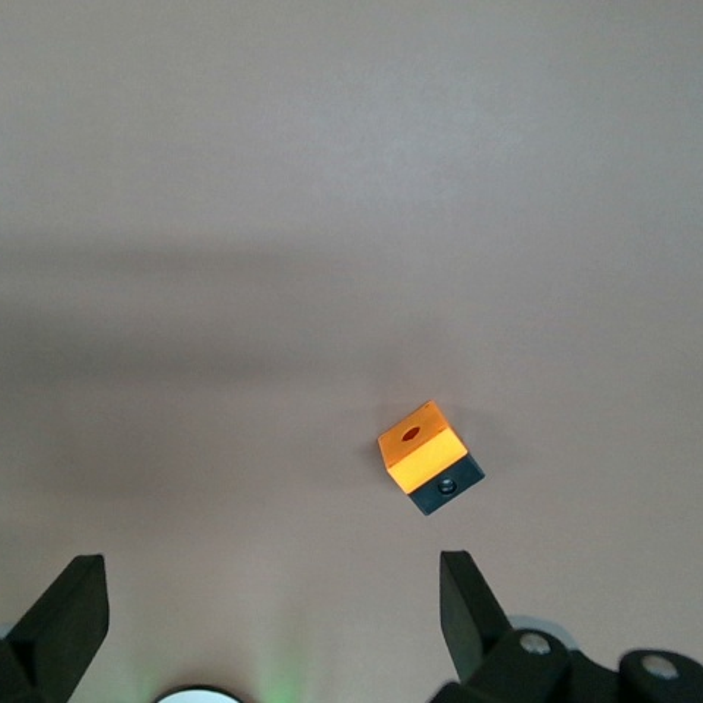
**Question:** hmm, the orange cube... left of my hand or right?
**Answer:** Right.

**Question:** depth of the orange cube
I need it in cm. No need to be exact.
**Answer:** 53 cm.

